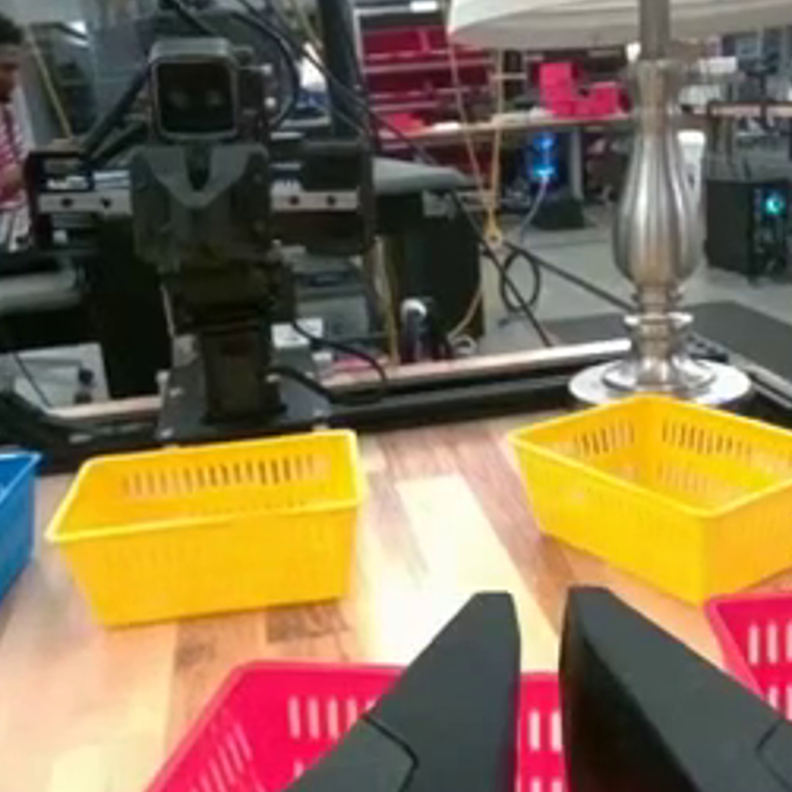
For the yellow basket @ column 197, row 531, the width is 14 cm.
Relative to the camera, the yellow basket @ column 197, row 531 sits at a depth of 50 cm.
